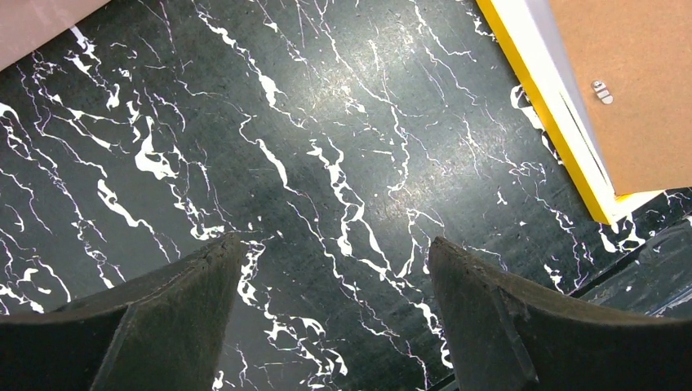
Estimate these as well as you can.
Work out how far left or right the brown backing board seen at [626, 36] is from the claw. right: 22.3 cm
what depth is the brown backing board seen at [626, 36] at 26.8 cm
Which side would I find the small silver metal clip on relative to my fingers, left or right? right
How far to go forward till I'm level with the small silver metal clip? 18.5 cm
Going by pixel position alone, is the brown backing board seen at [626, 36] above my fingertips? yes
